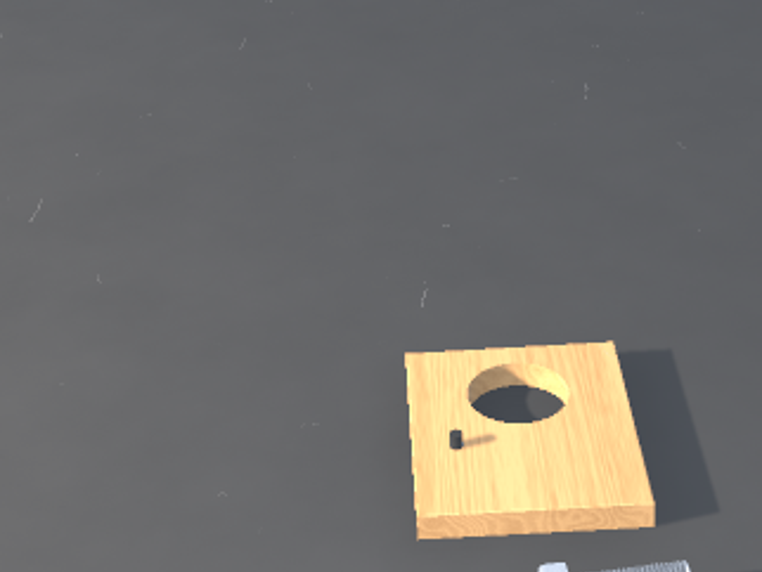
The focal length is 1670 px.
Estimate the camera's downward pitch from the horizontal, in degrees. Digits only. 33
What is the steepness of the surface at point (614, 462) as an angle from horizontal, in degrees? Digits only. 0
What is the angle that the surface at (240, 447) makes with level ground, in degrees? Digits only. 0
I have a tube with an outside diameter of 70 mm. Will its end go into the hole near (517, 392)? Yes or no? No
